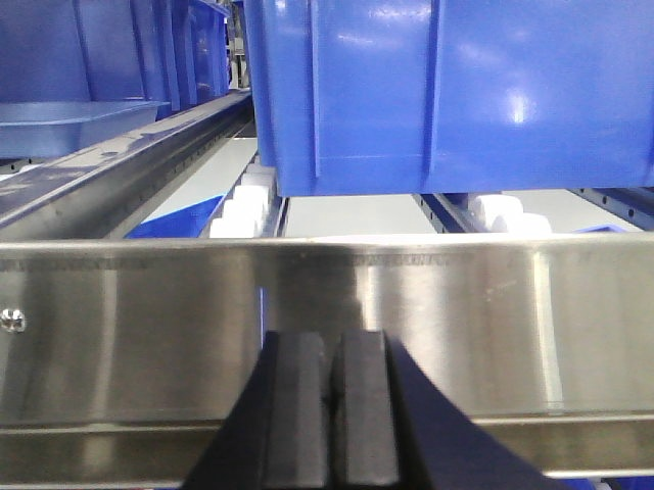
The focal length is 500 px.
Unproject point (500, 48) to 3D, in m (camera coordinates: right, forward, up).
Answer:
(0.100, 0.292, 0.104)

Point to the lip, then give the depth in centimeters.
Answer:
[308,305], 19.0 centimeters

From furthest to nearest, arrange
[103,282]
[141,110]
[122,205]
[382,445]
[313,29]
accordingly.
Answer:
[141,110] > [122,205] > [313,29] > [103,282] > [382,445]

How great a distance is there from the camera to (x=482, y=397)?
0.198 metres

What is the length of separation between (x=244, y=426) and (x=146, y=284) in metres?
0.115

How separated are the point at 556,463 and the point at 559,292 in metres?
0.070

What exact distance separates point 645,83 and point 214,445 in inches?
13.21

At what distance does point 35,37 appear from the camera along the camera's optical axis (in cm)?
64.7

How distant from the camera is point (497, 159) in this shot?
0.319m

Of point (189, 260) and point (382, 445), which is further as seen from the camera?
point (189, 260)

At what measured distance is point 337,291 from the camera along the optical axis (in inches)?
7.51

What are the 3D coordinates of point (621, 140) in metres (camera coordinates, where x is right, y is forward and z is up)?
(0.186, 0.321, 0.056)

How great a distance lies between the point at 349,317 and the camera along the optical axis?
7.57 inches

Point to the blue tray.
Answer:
(72, 114)

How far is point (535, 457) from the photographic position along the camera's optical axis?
0.199 metres

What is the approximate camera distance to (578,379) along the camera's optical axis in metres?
0.196

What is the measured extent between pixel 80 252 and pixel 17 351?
4.3 centimetres

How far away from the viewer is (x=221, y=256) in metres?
0.184

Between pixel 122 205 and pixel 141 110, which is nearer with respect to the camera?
pixel 122 205
